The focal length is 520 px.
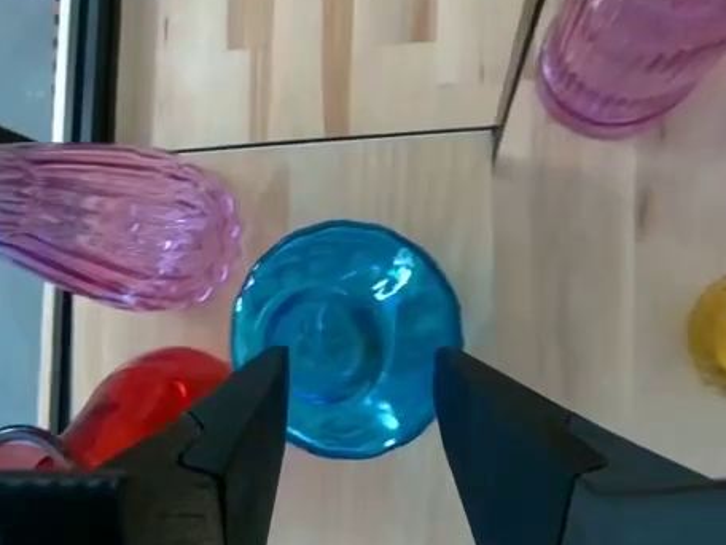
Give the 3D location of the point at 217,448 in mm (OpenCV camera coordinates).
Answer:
(-18, 22, 62)

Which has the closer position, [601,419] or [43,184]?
[43,184]

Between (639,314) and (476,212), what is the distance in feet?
0.309

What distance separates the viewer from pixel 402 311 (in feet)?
0.429

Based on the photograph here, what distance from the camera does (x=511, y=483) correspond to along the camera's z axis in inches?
2.93

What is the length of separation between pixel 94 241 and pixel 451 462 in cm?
12.7

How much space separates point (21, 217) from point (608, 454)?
145 mm

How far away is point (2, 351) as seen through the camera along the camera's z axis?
127.4 cm

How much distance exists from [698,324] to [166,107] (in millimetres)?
284

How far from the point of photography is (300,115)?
0.895 ft

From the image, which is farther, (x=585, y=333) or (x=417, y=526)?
(x=585, y=333)

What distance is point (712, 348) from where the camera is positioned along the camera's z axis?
215 mm

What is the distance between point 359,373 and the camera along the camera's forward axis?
12.8 centimetres

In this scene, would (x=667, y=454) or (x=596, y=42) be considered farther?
(x=667, y=454)

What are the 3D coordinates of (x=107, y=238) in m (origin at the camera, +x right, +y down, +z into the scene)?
(-0.083, -0.011, 0.161)

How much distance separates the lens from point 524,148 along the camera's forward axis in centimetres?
25.3

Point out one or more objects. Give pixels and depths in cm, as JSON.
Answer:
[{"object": "cyan vase", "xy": [349, 338], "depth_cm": 12.8}, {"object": "tall pink vase", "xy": [113, 228], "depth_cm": 16.2}, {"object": "red vase", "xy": [136, 402], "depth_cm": 17.1}]

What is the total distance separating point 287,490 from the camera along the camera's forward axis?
219mm
